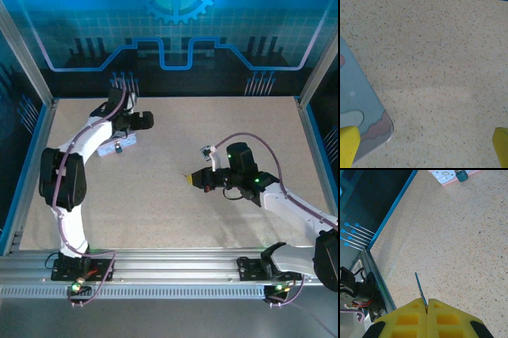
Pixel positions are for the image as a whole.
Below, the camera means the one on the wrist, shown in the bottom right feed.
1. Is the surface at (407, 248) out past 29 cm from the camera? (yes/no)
Yes
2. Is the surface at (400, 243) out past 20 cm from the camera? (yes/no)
Yes
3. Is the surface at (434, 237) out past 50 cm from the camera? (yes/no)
No
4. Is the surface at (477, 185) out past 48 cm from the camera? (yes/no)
No
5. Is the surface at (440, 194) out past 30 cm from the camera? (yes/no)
Yes
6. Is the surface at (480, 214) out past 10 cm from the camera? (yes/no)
Yes
